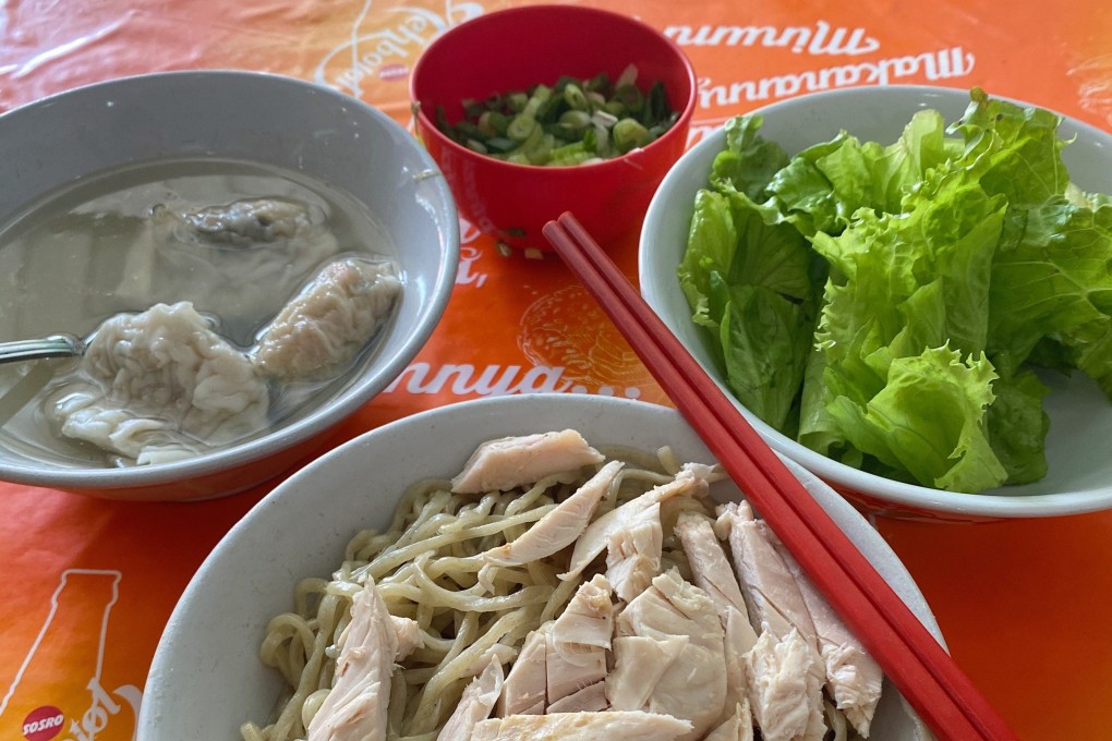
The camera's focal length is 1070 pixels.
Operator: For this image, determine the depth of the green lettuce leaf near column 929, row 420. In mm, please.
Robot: 329
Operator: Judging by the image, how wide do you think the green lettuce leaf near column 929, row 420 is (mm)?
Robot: 55
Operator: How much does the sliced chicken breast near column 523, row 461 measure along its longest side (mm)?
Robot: 42
